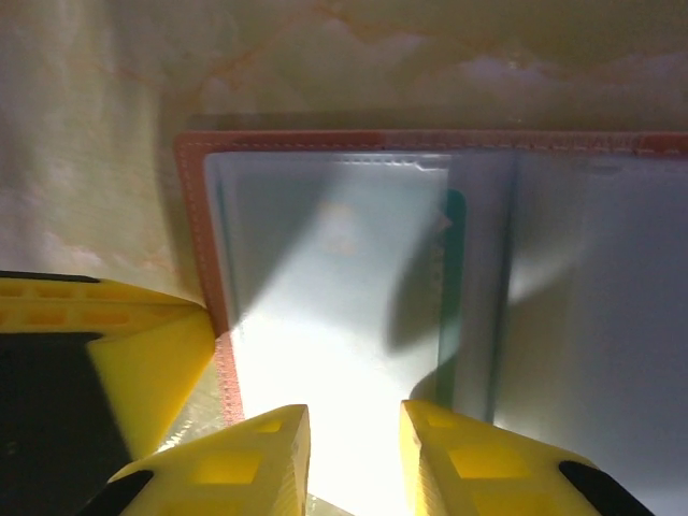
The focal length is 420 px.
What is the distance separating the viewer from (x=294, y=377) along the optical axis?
12.1cm

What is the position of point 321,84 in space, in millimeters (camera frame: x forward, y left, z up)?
(90, 5, 38)

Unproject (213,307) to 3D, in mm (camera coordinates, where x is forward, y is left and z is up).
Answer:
(128, 41, -15)

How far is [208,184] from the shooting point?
0.372ft

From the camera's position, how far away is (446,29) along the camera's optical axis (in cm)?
7.5

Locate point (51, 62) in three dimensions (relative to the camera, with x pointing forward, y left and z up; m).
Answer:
(0.129, 0.092, 0.061)

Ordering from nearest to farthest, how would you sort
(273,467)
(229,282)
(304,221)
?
1. (273,467)
2. (304,221)
3. (229,282)

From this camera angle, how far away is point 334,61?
87 mm

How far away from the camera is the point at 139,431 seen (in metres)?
0.098

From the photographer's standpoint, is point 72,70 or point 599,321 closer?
point 599,321

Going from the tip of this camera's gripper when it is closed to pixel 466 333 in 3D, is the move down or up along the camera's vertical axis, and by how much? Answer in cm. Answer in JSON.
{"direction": "up", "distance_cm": 2.0}

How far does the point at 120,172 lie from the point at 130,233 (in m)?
0.020

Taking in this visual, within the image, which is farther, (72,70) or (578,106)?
(72,70)

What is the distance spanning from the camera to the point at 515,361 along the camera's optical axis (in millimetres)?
87

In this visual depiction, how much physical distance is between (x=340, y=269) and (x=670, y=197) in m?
0.065

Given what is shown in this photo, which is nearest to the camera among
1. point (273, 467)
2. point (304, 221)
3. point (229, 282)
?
point (273, 467)

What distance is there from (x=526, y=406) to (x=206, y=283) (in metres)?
0.093

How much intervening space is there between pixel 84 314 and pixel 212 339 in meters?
0.036

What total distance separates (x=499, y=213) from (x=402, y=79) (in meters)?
0.032

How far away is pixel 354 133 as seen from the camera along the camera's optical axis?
0.294 feet

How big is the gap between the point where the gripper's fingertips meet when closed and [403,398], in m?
0.017

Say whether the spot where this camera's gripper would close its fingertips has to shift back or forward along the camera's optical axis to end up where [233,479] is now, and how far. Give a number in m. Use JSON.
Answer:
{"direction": "back", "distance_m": 0.021}

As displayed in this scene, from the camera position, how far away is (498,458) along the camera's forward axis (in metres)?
0.070

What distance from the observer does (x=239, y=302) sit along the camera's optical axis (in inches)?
4.80

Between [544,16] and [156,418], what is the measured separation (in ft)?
0.383

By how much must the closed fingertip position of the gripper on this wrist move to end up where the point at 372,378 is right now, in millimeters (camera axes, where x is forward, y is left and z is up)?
(14, -5, 6)

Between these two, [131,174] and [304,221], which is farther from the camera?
[131,174]
